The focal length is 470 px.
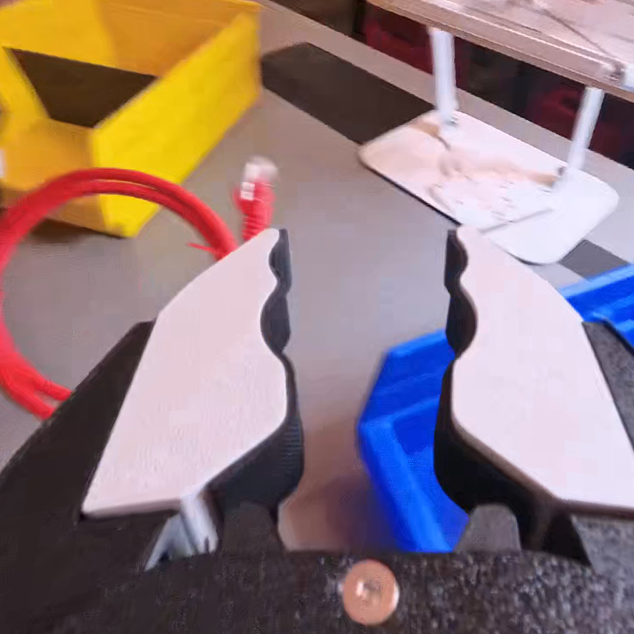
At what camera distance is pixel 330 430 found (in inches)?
11.85

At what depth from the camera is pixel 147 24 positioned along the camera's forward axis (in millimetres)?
529

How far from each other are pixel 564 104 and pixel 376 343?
1607 millimetres

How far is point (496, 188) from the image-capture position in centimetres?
42.5

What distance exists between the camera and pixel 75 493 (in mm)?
70

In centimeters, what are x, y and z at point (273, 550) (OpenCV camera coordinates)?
(-0.4, 2.7, 6.1)

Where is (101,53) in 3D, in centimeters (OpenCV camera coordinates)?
(-25.1, -31.9, 56.0)

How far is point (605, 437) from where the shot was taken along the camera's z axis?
68mm

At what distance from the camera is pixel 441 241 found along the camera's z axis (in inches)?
15.66

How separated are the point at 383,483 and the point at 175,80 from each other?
347 millimetres

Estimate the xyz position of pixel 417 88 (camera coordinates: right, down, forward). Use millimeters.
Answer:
(135, -302, 571)

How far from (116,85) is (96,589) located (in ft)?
1.594

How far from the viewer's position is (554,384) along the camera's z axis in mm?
76

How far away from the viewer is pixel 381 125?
1.688ft

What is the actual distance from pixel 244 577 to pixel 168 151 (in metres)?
0.417

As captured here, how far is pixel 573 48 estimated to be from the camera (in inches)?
10.79
